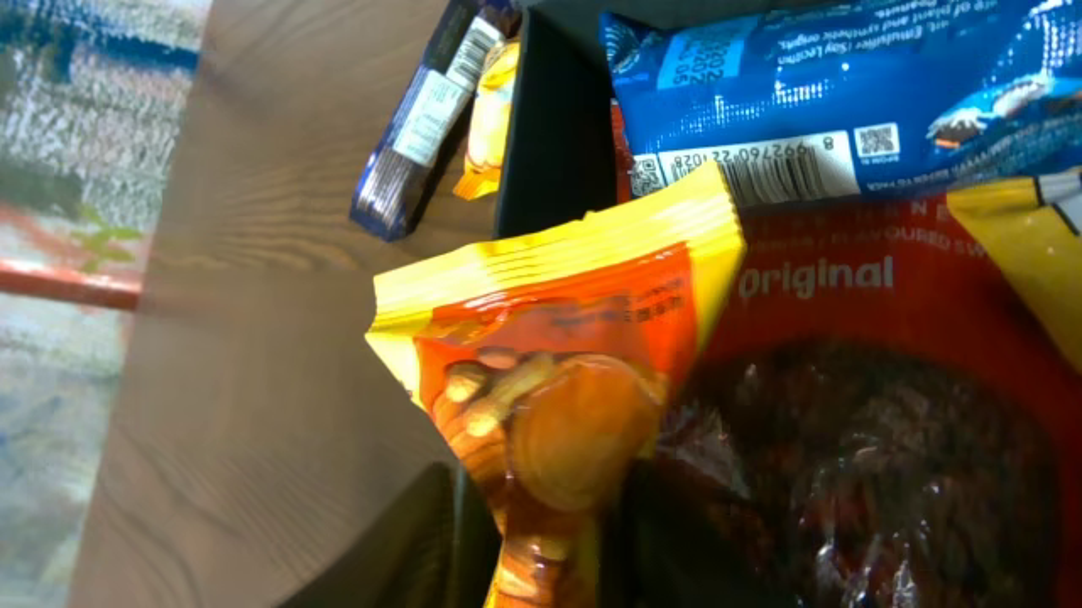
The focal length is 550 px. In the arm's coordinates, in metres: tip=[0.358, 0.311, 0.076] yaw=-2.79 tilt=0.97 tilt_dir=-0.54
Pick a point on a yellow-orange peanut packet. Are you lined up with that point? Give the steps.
Yellow-orange peanut packet: pixel (491, 119)
Spot straight below the gripper: (738, 484)
Offset right in the picture ≈ -0.072 m
Offset up in the picture ≈ 0.133 m
Picture right, in the arm's axes = (cos(yaw), sin(yaw)) = (cos(-2.79), sin(-2.79)) = (-0.939, -0.344)
Picture up, in the arm's axes = (-sin(yaw), cos(yaw)) = (0.344, -0.939)
Move = offset right × picture right + offset up × picture up = -0.072 × (-0.939, -0.344) + 0.133 × (0.344, -0.939) = (0.113, -0.100) m
Goal = tip + move = (0.358, 0.311) + (0.113, -0.100) = (0.471, 0.211) m
Length of the move = √(0.113² + (-0.100)²) = 0.151 m
Lined up (within 0.02 m)? 0.151 ≥ 0.02, so no
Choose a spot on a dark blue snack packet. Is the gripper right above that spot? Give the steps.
Dark blue snack packet: pixel (869, 98)
Spot straight below the gripper: (738, 484)
Offset right in the picture ≈ 0.056 m
Offset up in the picture ≈ 0.065 m
Picture right, in the arm's axes = (cos(yaw), sin(yaw)) = (cos(-2.79), sin(-2.79)) = (-0.939, -0.344)
Picture up, in the arm's axes = (-sin(yaw), cos(yaw)) = (0.344, -0.939)
Move = offset right × picture right + offset up × picture up = 0.056 × (-0.939, -0.344) + 0.065 × (0.344, -0.939) = (-0.030, -0.080) m
Goal = tip + move = (0.358, 0.311) + (-0.030, -0.080) = (0.328, 0.231) m
Length of the move = √((-0.030)² + (-0.080)²) = 0.085 m
Lined up (within 0.02 m)? 0.085 ≥ 0.02, so no
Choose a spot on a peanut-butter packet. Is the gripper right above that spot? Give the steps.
Peanut-butter packet: pixel (538, 335)
Spot straight below the gripper: (738, 484)
Offset right in the picture ≈ 0.012 m, after correcting for the viewing angle (in raw pixels, the point is left of the landing spot)
Offset up in the picture ≈ 0.027 m
Picture right, in the arm's axes = (cos(yaw), sin(yaw)) = (cos(-2.79), sin(-2.79)) = (-0.939, -0.344)
Picture up, in the arm's axes = (-sin(yaw), cos(yaw)) = (0.344, -0.939)
Move = offset right × picture right + offset up × picture up = 0.012 × (-0.939, -0.344) + 0.027 × (0.344, -0.939) = (-0.002, -0.029) m
Goal = tip + move = (0.358, 0.311) + (-0.002, -0.029) = (0.356, 0.282) m
Length of the move = √((-0.002)² + (-0.029)²) = 0.029 m
Lined up (within 0.02 m)? 0.029 ≥ 0.02, so no
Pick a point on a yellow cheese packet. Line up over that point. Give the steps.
Yellow cheese packet: pixel (1020, 213)
Spot straight below the gripper: (738, 484)
Offset right in the picture ≈ 0.071 m
Offset up in the picture ≈ 0.051 m
Picture right, in the arm's axes = (cos(yaw), sin(yaw)) = (cos(-2.79), sin(-2.79)) = (-0.939, -0.344)
Picture up, in the arm's axes = (-sin(yaw), cos(yaw)) = (0.344, -0.939)
Move = offset right × picture right + offset up × picture up = 0.071 × (-0.939, -0.344) + 0.051 × (0.344, -0.939) = (-0.049, -0.072) m
Goal = tip + move = (0.358, 0.311) + (-0.049, -0.072) = (0.309, 0.239) m
Length of the move = √((-0.049)² + (-0.072)²) = 0.087 m
Lined up already (within 0.02 m)? 0.087 ≥ 0.02, so no
